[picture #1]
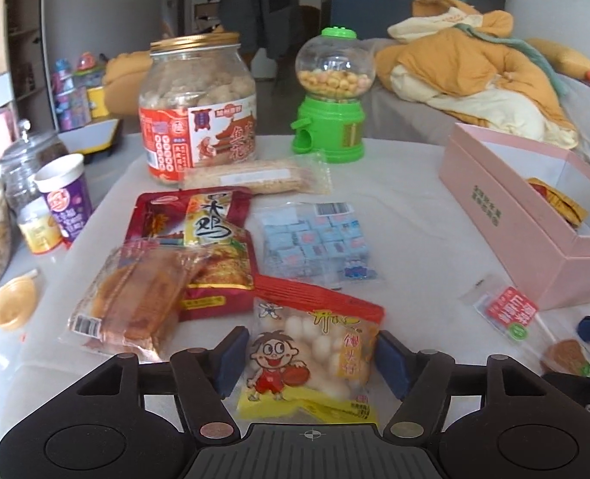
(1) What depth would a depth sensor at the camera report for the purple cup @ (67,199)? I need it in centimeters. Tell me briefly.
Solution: Somewhere near 35.0 cm.
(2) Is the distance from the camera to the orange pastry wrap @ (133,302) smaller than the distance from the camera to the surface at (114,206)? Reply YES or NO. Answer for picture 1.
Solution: YES
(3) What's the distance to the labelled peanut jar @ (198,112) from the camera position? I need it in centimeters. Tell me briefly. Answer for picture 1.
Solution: 24.9 cm, roughly.
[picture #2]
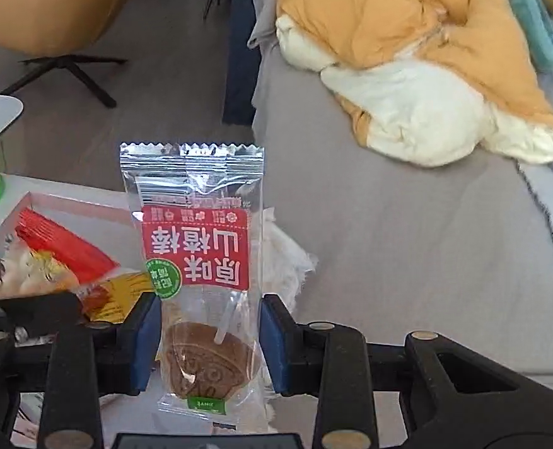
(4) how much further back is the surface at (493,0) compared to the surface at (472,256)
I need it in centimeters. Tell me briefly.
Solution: Roughly 25.4 cm.
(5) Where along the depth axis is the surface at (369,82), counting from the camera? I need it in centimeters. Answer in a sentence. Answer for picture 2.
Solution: It's about 83.4 cm away.
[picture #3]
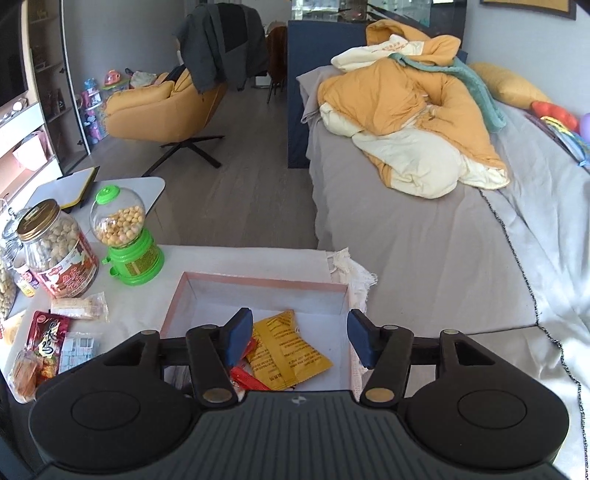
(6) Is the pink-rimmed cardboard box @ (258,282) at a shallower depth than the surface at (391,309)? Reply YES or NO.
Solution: YES
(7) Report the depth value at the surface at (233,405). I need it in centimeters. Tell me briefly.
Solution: Somewhere near 5.3 cm.
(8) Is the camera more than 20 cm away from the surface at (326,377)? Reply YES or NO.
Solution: YES
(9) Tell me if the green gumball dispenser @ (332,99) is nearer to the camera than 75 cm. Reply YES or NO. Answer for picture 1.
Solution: YES
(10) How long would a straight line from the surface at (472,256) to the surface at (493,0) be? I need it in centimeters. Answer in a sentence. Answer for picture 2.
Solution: That's roughly 61.4 cm.
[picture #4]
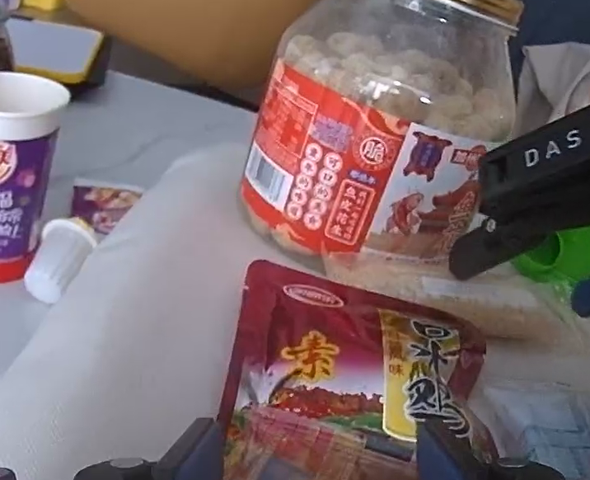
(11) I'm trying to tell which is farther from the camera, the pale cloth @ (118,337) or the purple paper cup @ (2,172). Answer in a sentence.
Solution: The purple paper cup is the more distant one.
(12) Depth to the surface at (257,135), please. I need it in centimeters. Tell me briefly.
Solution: About 28.6 cm.
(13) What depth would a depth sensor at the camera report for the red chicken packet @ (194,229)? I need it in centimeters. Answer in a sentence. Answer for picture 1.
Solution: Its depth is about 20.9 cm.
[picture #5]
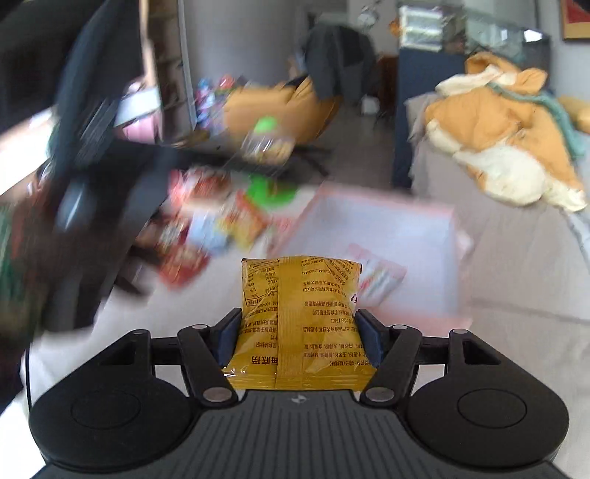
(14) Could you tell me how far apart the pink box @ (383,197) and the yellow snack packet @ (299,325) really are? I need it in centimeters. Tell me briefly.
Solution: Straight line: 29.9 cm.
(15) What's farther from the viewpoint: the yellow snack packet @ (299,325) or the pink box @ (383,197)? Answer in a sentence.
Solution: The more distant is the pink box.
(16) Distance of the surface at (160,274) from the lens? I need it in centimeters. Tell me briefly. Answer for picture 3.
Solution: Around 38.3 cm.
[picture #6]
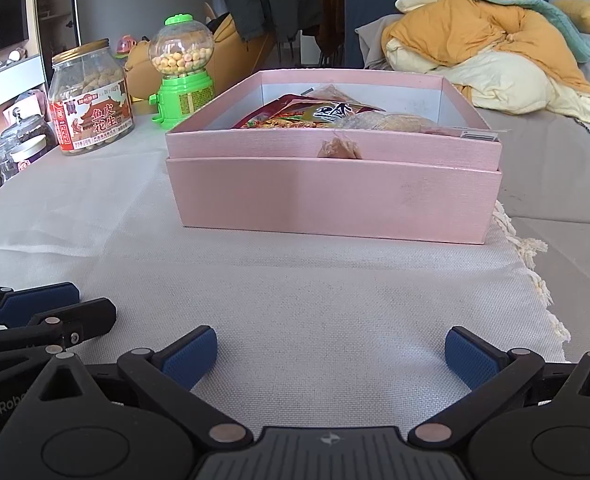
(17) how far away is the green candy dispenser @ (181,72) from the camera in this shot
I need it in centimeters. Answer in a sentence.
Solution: That's 38.5 cm.
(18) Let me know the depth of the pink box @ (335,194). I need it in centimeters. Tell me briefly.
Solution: Approximately 19.1 cm.
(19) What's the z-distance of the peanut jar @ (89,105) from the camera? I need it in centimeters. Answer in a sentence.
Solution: I'd estimate 36.3 cm.
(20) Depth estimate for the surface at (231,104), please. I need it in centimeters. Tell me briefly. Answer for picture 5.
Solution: 156.5 cm, roughly.
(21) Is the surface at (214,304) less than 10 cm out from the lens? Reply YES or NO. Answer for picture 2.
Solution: NO
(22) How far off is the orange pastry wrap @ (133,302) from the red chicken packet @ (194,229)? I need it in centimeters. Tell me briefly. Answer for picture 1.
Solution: 7.1 cm or so.
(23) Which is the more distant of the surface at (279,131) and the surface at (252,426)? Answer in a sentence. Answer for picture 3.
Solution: The surface at (279,131) is further.
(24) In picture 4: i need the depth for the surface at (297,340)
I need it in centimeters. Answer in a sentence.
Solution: It's about 20.1 cm away.
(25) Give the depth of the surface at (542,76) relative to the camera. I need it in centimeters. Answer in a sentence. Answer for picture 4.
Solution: It's roughly 137.3 cm from the lens.
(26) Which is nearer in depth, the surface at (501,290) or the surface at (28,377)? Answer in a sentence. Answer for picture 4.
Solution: The surface at (28,377) is closer.
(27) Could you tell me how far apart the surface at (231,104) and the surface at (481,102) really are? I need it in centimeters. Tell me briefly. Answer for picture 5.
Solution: ~143.4 cm
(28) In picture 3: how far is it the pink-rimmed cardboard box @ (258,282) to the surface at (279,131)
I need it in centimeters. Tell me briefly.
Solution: 201.6 cm or so.
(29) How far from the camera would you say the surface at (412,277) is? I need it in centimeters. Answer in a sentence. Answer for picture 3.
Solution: The camera is 49.4 cm from the surface at (412,277).
